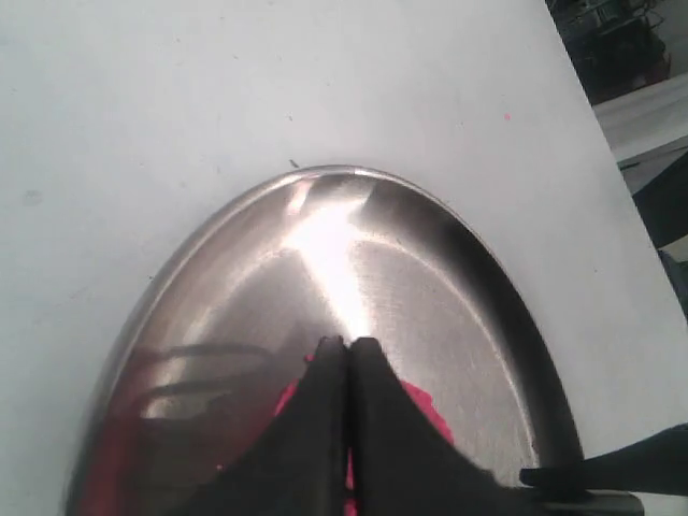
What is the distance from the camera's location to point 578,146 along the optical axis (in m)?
0.507

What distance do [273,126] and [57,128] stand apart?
81mm

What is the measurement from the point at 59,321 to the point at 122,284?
0.72 inches

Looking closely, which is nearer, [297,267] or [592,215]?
[297,267]

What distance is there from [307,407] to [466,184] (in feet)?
0.812

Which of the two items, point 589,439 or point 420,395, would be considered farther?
point 589,439

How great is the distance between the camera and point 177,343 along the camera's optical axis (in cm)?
14.3

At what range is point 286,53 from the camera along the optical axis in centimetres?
22.6

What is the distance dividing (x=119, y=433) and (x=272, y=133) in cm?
12.0

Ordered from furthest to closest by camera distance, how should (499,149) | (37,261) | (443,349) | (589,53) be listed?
(589,53) → (499,149) → (443,349) → (37,261)

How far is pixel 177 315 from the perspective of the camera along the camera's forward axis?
0.143 meters

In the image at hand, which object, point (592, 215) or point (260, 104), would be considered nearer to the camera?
point (260, 104)

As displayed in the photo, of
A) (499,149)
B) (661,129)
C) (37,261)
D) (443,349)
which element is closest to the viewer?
(37,261)

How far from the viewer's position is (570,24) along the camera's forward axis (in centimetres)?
311.9

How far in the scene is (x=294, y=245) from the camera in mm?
190

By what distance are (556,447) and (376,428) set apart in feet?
0.771

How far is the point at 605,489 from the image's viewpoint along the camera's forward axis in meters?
0.211

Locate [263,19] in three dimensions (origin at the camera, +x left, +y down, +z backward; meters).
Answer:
(0.033, -0.090, -0.222)

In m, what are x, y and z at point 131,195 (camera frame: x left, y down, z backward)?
(0.061, -0.011, -0.155)

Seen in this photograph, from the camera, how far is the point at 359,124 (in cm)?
25.0

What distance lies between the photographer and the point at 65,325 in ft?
0.432

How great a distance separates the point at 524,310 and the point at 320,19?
7.07 inches

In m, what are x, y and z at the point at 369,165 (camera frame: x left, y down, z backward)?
(-0.012, -0.032, -0.246)
